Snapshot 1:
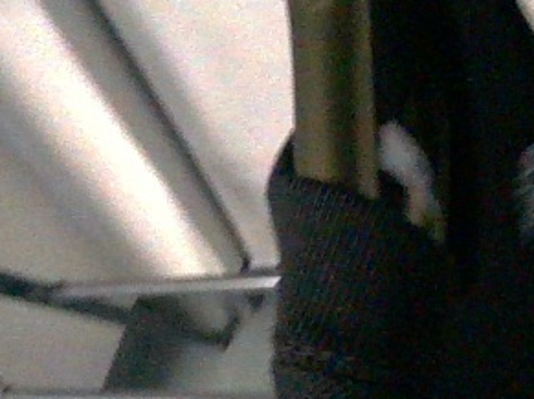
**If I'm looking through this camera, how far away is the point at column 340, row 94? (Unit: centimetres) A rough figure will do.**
8

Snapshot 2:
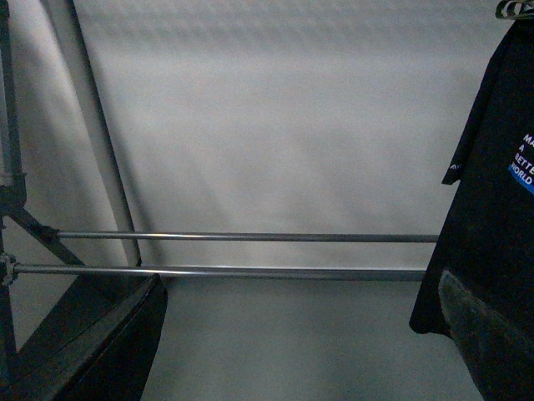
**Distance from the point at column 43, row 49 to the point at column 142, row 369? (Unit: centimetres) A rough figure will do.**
124

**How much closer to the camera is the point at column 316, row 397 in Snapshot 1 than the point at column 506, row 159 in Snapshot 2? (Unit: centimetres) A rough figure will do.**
54

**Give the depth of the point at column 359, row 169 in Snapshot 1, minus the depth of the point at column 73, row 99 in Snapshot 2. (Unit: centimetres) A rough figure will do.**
-102

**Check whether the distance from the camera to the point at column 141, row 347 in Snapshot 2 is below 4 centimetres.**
no

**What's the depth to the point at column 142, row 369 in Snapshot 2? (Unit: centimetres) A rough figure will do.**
9

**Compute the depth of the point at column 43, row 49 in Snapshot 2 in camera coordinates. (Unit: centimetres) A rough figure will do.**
101

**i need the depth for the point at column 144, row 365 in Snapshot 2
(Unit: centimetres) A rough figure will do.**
9

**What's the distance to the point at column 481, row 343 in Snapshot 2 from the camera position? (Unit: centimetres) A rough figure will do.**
8

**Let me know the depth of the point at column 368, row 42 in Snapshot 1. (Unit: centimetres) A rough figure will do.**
9

